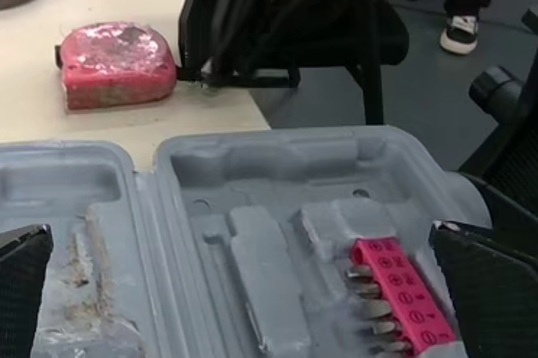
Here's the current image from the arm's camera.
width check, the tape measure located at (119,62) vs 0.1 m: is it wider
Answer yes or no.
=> No
